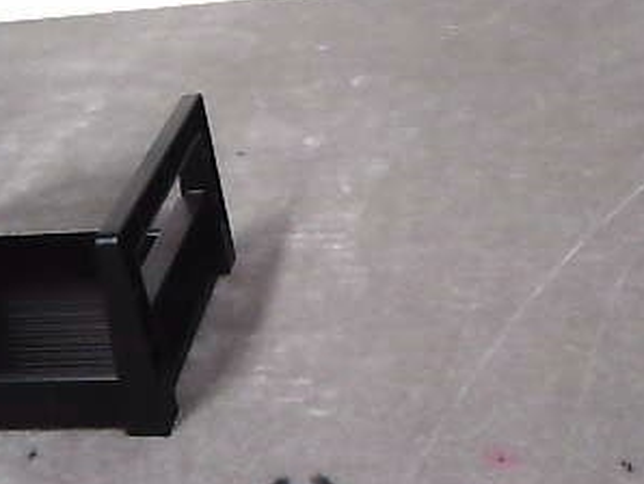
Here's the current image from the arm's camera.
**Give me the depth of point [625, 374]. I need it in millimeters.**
~330 mm

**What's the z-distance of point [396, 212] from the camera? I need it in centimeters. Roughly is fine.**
~45 cm

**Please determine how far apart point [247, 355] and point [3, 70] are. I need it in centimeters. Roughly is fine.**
~42 cm

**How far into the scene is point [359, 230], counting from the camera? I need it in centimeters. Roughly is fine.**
~44 cm

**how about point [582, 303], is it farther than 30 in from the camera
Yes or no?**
No

